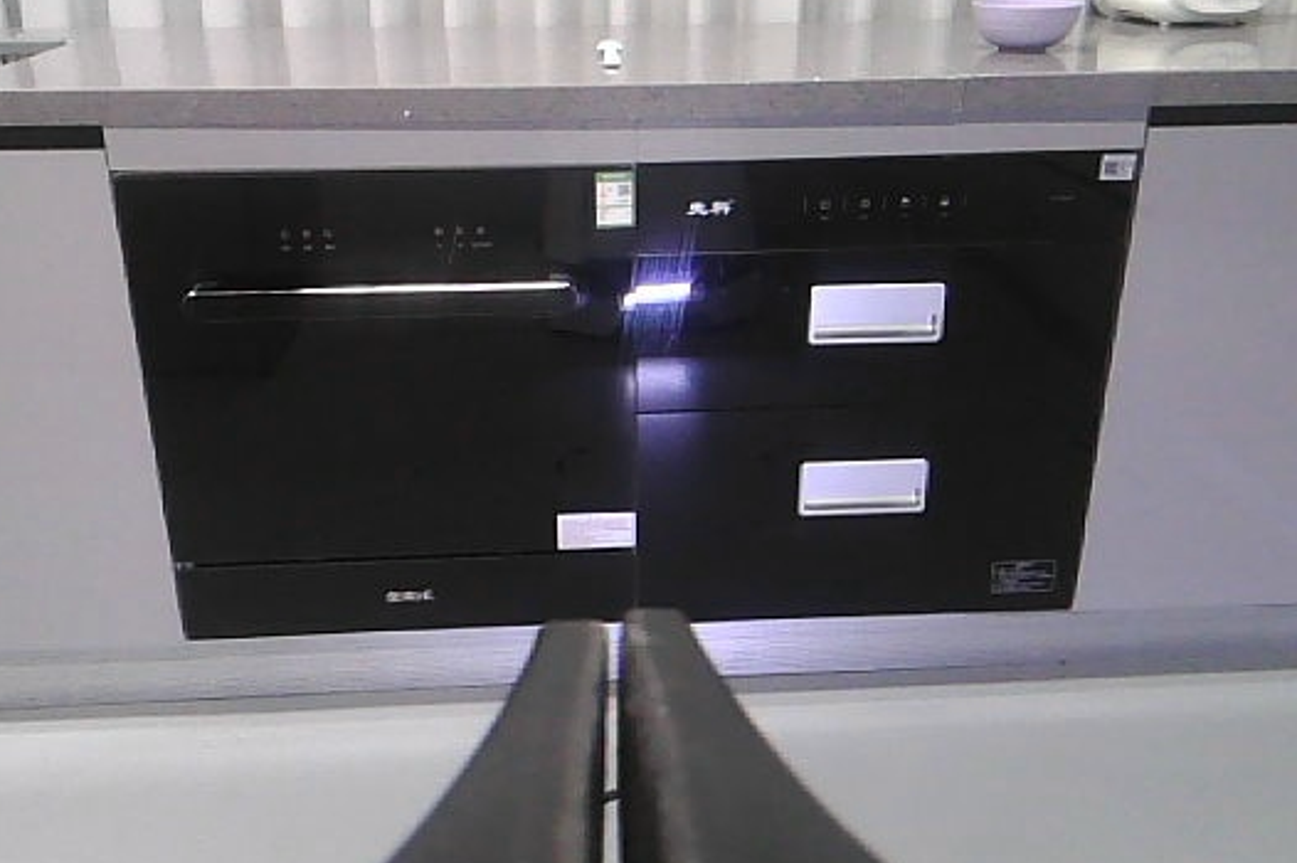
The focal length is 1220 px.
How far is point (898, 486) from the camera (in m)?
1.565
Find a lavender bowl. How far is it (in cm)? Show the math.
Pixel: (1017, 23)
Opposite edges: (977, 24), (1073, 24)
Apparent size = 1073 − 977 = 96 px
Physical size ≈ 11.2 cm
Distance from the camera = focal length × physical size ÷ apparent size = 1220 × 11.2 ÷ 96 = 142.3 cm
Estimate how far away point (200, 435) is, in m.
1.468
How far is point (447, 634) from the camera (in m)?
1.614
